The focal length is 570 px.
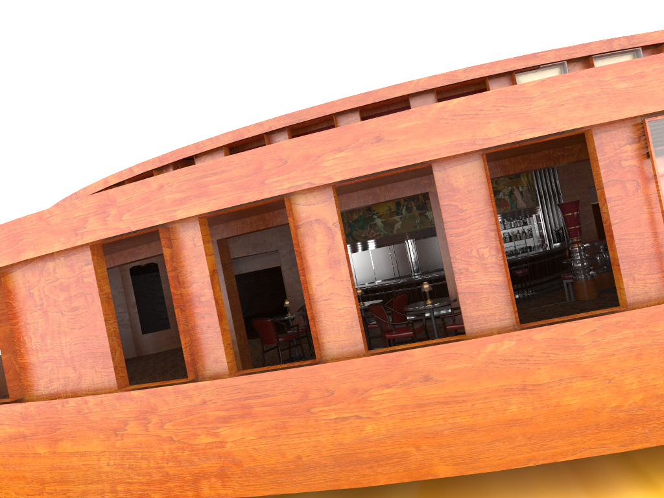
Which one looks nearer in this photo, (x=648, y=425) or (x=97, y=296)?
(x=648, y=425)

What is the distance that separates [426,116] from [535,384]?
228 centimetres

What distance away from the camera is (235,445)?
5.08 metres

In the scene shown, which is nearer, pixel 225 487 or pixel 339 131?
pixel 339 131

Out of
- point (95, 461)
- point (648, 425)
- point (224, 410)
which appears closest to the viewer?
point (648, 425)

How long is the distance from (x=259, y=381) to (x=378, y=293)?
9.55m

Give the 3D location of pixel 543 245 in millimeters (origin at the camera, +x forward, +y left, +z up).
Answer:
(16566, -6100, 333)

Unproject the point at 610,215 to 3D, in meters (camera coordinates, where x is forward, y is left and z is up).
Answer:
(4.66, -2.26, 0.34)

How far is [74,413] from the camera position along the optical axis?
5771 mm

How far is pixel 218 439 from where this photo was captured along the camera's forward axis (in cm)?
514

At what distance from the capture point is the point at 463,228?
478cm

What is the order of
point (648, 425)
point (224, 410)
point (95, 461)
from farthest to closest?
1. point (95, 461)
2. point (224, 410)
3. point (648, 425)

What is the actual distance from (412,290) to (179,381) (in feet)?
30.4

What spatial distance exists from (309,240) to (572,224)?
237 inches

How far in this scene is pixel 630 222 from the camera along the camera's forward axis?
465 centimetres

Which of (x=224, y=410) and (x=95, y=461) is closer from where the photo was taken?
(x=224, y=410)

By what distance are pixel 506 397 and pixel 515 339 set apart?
0.46 metres

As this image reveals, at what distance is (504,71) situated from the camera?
7217mm

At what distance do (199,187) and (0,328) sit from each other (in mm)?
3181

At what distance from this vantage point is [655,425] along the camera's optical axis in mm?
4436

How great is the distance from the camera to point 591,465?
5.34 m

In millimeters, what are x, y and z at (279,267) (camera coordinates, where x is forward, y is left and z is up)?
(30074, 2730, -549)

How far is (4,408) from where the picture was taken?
6310mm
